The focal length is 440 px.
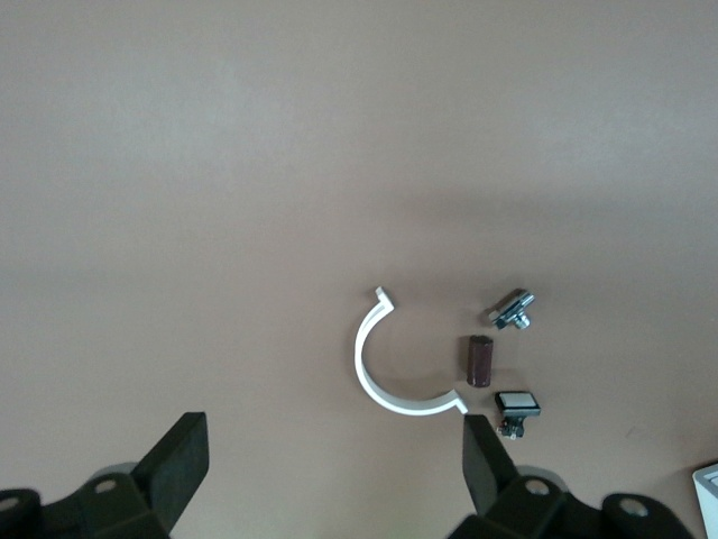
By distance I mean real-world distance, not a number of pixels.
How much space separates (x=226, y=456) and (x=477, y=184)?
1.612 ft

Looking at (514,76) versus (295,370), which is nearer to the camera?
(514,76)

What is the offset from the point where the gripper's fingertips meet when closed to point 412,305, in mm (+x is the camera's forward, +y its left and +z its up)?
(385, -73, 22)

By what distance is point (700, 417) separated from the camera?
59.8 cm

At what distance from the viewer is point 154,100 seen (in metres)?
0.481

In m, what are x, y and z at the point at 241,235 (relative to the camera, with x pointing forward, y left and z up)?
(0.523, 0.145, 0.047)

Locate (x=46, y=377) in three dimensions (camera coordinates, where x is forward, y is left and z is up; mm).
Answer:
(565, 415, -136)

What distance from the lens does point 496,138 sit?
1.638 ft

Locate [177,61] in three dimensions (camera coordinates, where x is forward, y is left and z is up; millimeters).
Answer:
(472, 202, 233)

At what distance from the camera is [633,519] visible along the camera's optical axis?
9.2cm

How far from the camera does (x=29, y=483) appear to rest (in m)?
0.605

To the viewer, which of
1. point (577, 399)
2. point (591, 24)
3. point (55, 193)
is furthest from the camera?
point (577, 399)

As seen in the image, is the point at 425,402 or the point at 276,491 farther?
the point at 276,491

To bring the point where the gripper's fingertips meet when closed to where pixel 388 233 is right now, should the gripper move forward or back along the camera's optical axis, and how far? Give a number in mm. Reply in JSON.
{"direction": "forward", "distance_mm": 361}

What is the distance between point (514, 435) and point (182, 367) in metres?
0.447

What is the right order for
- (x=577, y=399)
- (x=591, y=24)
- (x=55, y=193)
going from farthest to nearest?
1. (x=577, y=399)
2. (x=55, y=193)
3. (x=591, y=24)

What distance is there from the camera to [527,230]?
0.527 metres

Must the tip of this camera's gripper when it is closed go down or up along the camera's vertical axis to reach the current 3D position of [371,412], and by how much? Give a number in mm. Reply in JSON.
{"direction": "down", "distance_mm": 124}

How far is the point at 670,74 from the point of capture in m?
0.485

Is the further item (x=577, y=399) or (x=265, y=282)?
(x=577, y=399)

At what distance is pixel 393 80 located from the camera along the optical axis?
18.95 inches

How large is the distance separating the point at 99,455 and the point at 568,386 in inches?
25.55

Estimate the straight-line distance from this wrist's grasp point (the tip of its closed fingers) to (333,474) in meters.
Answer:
0.498

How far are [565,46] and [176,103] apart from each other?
437mm

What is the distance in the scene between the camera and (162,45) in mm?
468

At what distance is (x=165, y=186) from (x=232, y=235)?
0.309ft

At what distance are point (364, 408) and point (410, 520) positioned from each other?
7.80 inches
